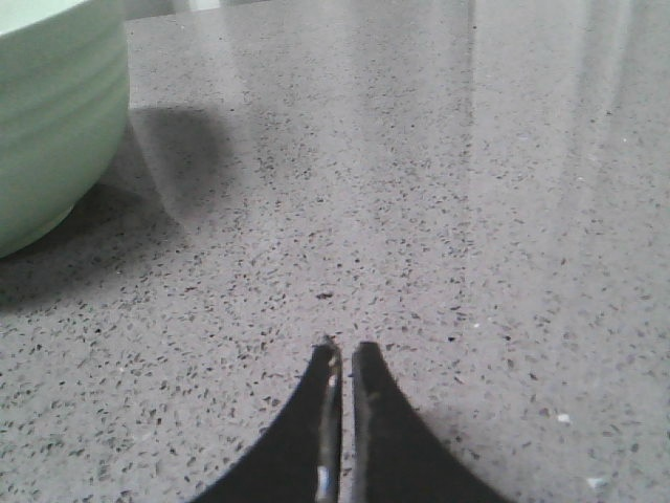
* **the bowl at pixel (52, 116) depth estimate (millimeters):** 191
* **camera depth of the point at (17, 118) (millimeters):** 179
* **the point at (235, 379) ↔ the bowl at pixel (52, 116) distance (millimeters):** 118
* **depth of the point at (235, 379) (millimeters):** 168
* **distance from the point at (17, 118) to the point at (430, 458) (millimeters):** 180
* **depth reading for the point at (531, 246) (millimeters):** 202
